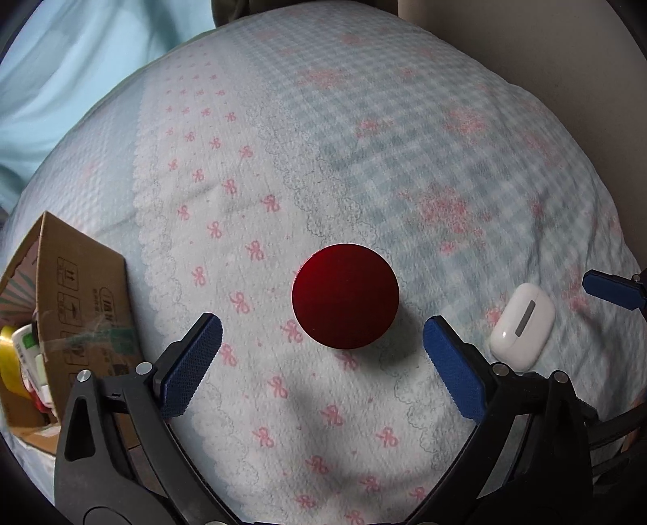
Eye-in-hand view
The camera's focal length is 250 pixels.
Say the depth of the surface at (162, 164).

I'd say 20.2 centimetres.

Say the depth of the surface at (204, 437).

I'd say 12.0 centimetres.

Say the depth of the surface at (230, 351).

I'd say 14.3 centimetres.

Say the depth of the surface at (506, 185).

I'd say 16.2 centimetres.

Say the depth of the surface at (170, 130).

I'd say 22.1 centimetres.

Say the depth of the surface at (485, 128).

I'd say 18.2 centimetres.

